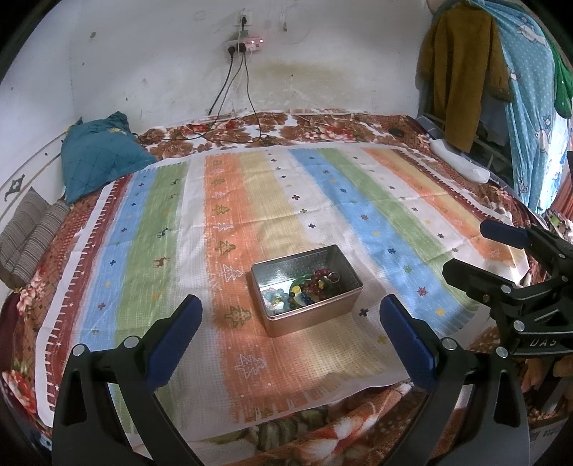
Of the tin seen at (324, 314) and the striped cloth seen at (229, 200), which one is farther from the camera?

I'd go with the striped cloth.

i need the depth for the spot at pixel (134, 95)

About 730 mm from the camera.

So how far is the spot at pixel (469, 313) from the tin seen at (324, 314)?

Best guess: 292 mm.

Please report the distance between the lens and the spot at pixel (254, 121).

954 mm from the camera.

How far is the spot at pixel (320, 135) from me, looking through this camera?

949 mm.

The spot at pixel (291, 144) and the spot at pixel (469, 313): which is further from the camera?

It's the spot at pixel (291, 144).

